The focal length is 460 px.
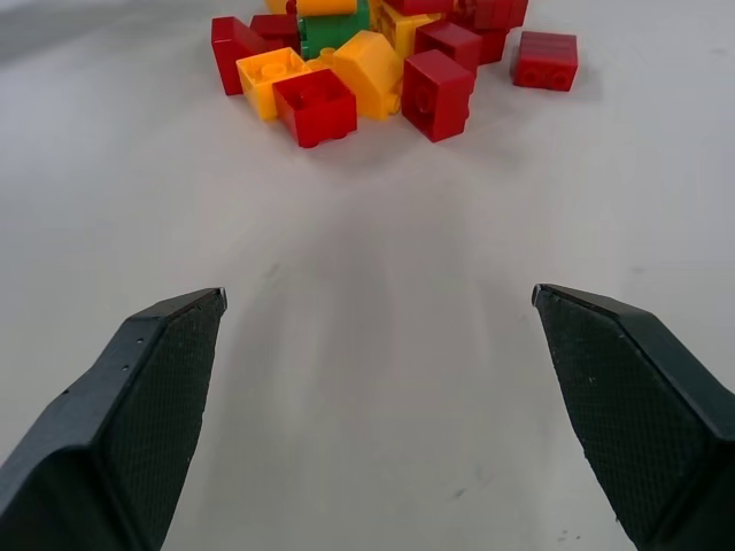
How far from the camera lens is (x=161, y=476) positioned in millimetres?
68

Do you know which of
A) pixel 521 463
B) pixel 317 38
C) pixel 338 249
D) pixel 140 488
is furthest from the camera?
pixel 317 38

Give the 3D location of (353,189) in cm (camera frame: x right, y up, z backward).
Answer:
(-0.3, 3.6, -19.3)

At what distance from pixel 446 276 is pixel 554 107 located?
0.131m

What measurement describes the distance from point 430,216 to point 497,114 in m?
0.085

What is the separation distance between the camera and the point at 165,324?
0.074 meters

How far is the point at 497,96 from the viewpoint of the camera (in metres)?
0.238

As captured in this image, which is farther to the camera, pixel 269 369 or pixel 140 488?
pixel 269 369

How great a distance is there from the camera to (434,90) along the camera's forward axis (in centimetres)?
19.4

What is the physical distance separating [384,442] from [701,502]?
0.078m

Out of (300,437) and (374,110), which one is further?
(374,110)

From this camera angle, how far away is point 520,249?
0.550 ft

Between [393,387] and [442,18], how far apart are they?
0.198m

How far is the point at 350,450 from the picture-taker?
0.405 ft

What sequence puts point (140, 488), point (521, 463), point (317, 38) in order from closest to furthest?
point (140, 488)
point (521, 463)
point (317, 38)

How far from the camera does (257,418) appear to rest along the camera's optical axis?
128 millimetres

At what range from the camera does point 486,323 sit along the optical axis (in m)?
0.147

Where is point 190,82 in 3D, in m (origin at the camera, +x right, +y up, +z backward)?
(-0.096, 0.108, -0.252)

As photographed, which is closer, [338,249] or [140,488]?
[140,488]

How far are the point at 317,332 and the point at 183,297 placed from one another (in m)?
0.058

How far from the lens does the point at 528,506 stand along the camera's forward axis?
11.4cm

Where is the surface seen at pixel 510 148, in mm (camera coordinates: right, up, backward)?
(69, 59, -210)
